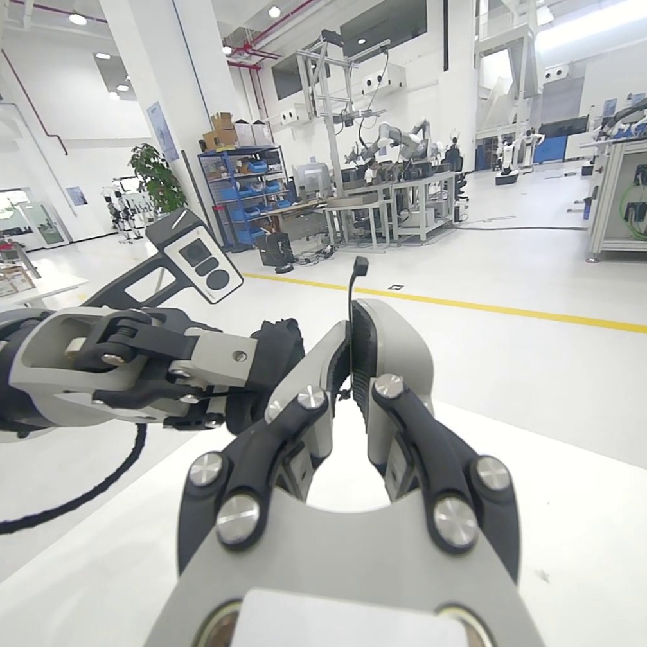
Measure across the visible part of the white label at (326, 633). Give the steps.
Actual span ~ 3.5 cm
Edges: (234, 633), (464, 633)
Span in the image = 464 - 234 = 230 px
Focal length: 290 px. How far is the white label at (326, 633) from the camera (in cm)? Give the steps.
Distance = focal length * actual span / span in the image = 290 * 3.5 / 230 = 4.4 cm
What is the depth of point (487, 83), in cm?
549.7
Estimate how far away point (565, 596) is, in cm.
26.9
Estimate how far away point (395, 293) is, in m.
2.610
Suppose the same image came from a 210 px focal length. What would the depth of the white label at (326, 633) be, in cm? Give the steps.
Distance = focal length * actual span / span in the image = 210 * 3.5 / 230 = 3.2 cm
